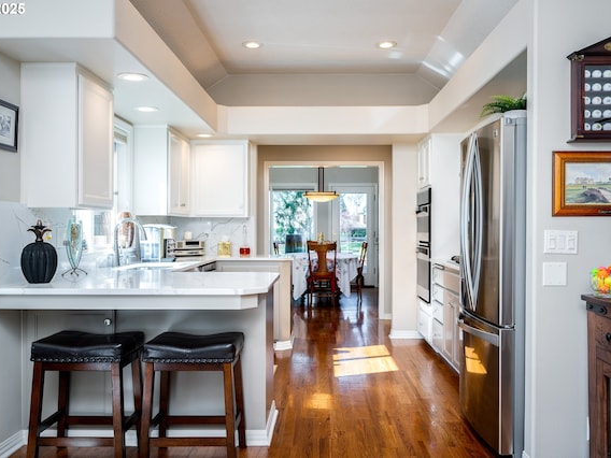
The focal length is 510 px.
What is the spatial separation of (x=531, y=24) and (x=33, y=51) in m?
2.55

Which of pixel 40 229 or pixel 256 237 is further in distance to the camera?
pixel 256 237

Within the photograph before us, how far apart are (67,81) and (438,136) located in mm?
3293

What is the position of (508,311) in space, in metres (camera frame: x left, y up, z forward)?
(-1.03, -0.42, 2.55)

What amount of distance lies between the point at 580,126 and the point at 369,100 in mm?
3326

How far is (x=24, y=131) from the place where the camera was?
289 centimetres

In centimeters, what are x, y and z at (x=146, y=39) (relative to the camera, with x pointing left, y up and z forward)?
(93, 111, 301)

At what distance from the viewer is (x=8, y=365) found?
2.72 meters

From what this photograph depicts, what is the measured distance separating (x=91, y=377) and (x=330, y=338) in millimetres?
3043

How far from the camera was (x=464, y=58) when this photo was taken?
4.30m

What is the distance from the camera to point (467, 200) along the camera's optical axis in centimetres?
298

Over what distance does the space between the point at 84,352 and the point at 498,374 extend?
205 centimetres

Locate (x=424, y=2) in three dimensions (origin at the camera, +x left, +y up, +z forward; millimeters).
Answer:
(-871, 1659, 3698)

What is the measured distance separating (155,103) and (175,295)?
6.41 feet

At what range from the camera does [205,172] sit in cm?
548

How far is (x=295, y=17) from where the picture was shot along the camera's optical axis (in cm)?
400

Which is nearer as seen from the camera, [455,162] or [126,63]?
[126,63]

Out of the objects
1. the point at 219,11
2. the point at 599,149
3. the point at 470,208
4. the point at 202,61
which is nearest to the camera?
the point at 599,149

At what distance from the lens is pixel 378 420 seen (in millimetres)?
3127

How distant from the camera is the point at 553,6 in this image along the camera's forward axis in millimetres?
2409

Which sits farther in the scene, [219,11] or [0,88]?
[219,11]

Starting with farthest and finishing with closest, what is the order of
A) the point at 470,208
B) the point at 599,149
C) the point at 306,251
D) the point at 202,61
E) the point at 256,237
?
1. the point at 306,251
2. the point at 256,237
3. the point at 202,61
4. the point at 470,208
5. the point at 599,149

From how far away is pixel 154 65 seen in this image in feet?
10.3
